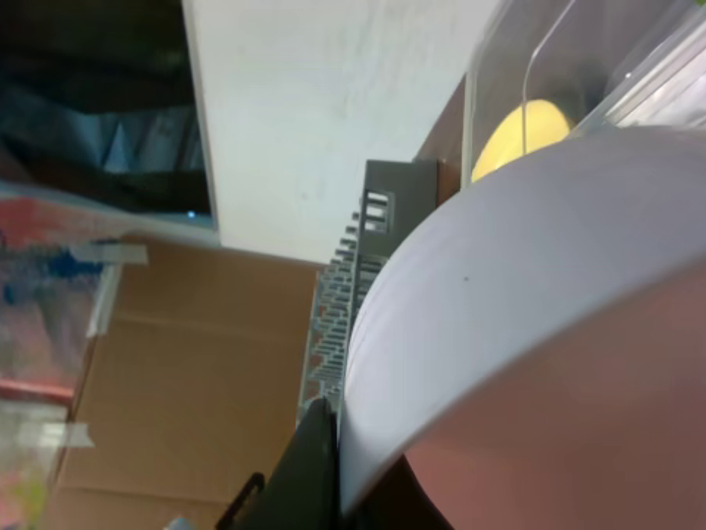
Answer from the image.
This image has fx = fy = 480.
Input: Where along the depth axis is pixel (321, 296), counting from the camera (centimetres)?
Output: 107.4 centimetres
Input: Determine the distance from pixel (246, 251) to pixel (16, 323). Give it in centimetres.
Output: 56.6 centimetres
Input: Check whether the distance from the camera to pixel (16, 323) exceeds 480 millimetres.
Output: Yep
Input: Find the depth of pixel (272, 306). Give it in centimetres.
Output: 123.6 centimetres
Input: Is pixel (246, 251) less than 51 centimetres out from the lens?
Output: Nope
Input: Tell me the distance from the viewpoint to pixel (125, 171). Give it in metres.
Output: 1.048 metres
